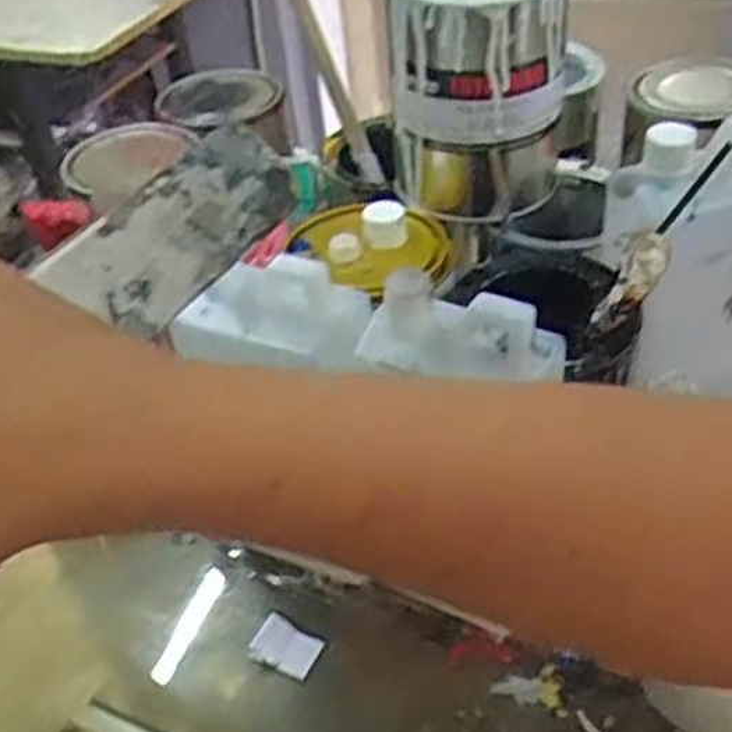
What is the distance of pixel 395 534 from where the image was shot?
10.04 inches

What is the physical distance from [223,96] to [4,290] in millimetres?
585

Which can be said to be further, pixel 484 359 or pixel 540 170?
pixel 540 170

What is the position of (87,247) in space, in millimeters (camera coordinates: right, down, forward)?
(-84, -35, 291)

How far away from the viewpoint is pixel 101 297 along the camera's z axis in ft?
0.946

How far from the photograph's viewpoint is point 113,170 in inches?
29.44

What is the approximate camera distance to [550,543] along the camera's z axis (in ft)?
0.864

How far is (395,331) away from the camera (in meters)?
0.465

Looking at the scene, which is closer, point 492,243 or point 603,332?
point 603,332

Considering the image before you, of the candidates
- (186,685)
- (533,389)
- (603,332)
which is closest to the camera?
(533,389)

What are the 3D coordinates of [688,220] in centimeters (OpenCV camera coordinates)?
(17.9, -8.0, 52.4)

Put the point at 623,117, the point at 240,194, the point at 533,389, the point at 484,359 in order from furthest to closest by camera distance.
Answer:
the point at 623,117
the point at 484,359
the point at 240,194
the point at 533,389

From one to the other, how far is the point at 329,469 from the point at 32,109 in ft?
5.270

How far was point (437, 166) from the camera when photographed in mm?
593

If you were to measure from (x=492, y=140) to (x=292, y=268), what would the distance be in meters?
0.170

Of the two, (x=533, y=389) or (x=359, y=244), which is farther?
(x=359, y=244)

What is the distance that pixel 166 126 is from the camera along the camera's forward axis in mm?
777

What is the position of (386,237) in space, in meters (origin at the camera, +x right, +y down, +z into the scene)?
(0.013, -0.080, 0.595)

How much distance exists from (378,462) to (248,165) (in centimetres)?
14.1

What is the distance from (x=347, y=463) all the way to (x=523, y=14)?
36.3 centimetres

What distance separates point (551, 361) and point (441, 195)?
0.618ft

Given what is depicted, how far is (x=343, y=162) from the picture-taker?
2.415 ft

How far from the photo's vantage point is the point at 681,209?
1.698ft
